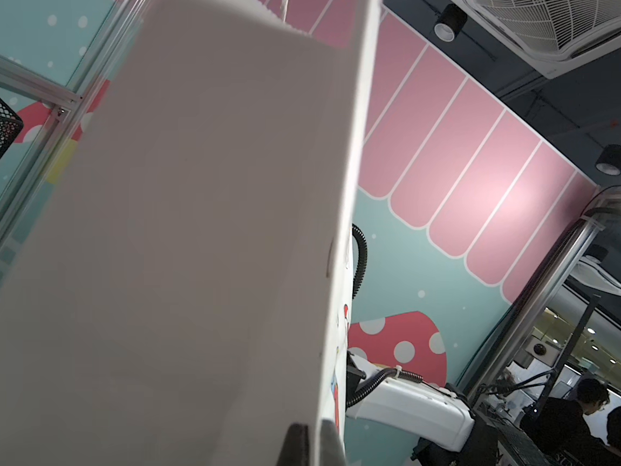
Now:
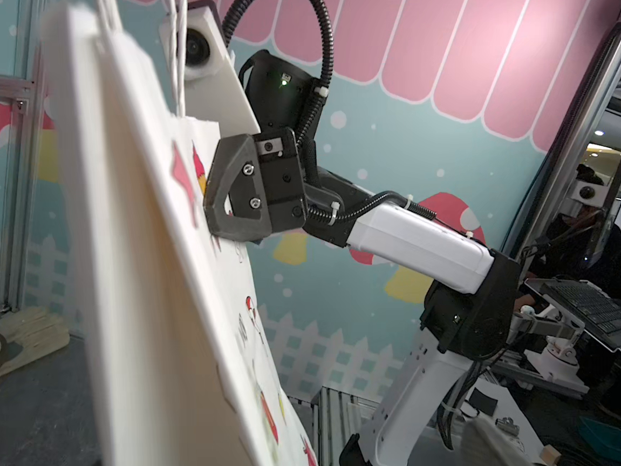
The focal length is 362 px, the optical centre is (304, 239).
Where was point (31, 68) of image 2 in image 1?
[84, 86]
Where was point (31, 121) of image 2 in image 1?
[63, 129]
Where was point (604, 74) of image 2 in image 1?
[565, 255]
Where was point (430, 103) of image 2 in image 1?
[425, 233]
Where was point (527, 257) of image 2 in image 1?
[481, 393]
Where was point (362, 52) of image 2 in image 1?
[380, 173]
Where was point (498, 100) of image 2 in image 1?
[480, 248]
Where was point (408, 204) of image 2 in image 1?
moved
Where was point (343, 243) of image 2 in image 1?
moved
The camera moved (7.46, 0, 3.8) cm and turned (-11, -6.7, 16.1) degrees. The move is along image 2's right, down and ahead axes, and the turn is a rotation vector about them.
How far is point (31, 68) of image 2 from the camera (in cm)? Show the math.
Same point in image 1: (84, 86)
Lens distortion: small, but non-square pixels can throw off triangulation
Depth ~ 67.0 cm
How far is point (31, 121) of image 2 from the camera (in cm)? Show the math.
Same point in image 1: (63, 129)
Lens distortion: small, but non-square pixels can throw off triangulation
Depth ~ 69.7 cm
